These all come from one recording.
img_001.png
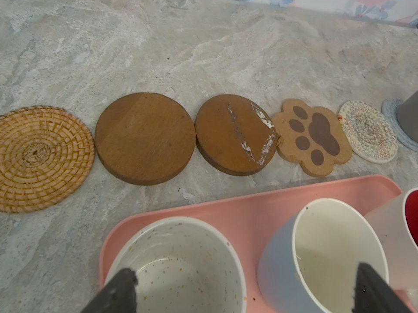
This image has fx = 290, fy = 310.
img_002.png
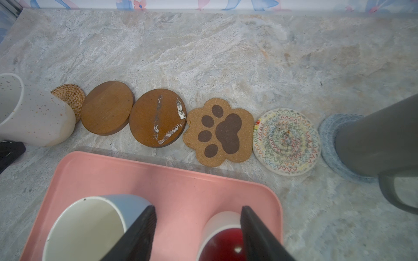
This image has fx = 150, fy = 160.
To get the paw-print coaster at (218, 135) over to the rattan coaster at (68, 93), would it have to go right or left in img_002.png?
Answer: Left
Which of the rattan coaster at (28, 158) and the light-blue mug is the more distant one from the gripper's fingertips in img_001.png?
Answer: The rattan coaster
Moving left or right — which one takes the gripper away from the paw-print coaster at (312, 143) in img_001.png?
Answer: Left
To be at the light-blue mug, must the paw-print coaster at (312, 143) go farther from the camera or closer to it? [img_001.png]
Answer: Closer
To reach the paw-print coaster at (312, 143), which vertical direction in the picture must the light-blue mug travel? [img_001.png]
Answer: Up
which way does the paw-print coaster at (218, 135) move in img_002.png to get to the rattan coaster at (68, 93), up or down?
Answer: Up
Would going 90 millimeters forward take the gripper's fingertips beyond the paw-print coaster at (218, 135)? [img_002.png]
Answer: Nope
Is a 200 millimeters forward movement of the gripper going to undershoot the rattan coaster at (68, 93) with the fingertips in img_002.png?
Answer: Yep
